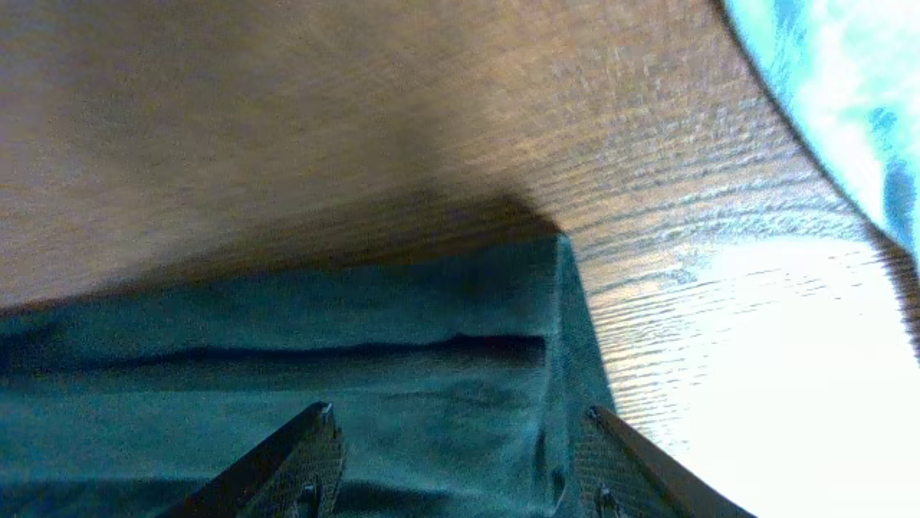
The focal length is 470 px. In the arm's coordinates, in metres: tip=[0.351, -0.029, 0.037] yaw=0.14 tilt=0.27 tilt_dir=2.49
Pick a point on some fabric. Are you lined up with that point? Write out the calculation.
Fabric: pixel (433, 324)
Going straight down, the gripper lands at: (480, 354)
Offset right in the image: about -0.014 m
Offset up in the image: about 0.007 m
Image right, in the arm's axes = (cos(yaw), sin(yaw)) = (cos(0.14), sin(0.14)) = (0.990, 0.140)
Image up, in the arm's axes = (-sin(yaw), cos(yaw)) = (-0.140, 0.990)
Move = offset right * image right + offset up * image up = -0.014 * (0.990, 0.140) + 0.007 * (-0.140, 0.990) = (-0.015, 0.005) m
Goal = tip + move = (0.351, -0.029) + (-0.015, 0.005) = (0.336, -0.024) m
Distance to move = sqrt((-0.015)^2 + 0.005^2) = 0.016 m
Lined up (within 0.02 m)? 0.016 < 0.02, so yes
